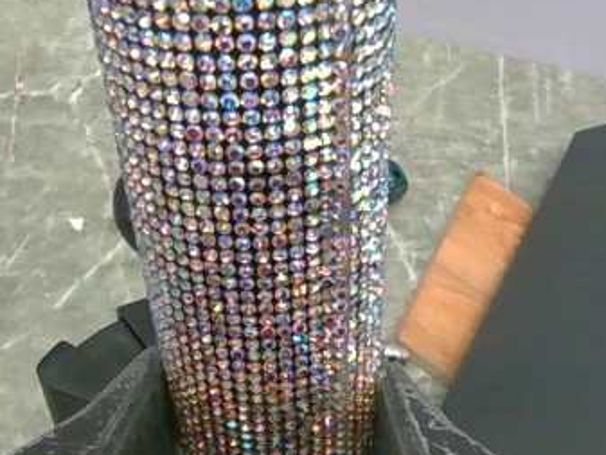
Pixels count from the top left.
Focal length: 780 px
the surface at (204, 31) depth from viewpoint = 8.9 cm.
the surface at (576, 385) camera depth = 49.4 cm.
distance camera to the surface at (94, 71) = 63.6 cm.
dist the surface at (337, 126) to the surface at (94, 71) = 57.5 cm.
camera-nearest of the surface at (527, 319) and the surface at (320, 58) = The surface at (320, 58).
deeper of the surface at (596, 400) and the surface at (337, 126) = The surface at (596, 400).
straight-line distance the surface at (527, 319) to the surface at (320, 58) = 52.0 cm.
